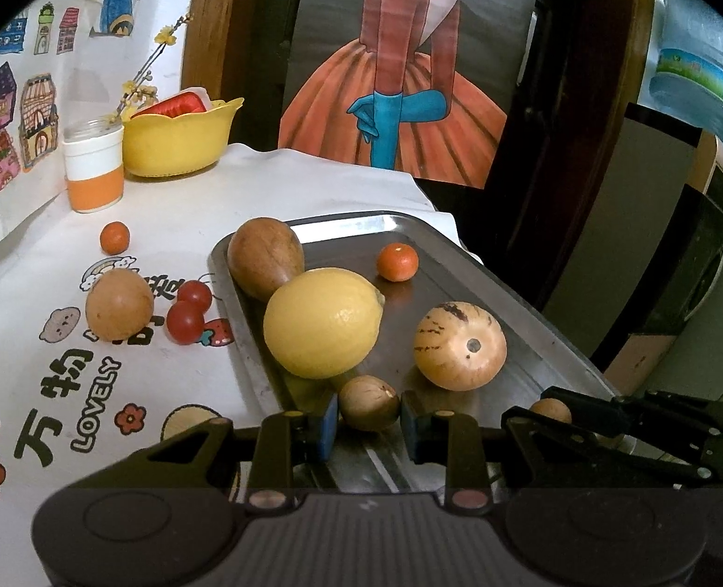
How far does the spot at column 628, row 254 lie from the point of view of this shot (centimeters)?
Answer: approx. 57.5cm
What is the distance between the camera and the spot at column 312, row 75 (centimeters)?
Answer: approx. 69.5cm
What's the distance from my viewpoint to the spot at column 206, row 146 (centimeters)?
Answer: approx. 41.1cm
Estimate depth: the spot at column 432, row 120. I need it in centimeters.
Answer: approx. 80.9cm
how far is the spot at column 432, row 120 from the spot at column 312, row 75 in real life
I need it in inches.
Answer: approx. 12.9in
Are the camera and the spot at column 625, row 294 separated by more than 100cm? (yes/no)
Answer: no
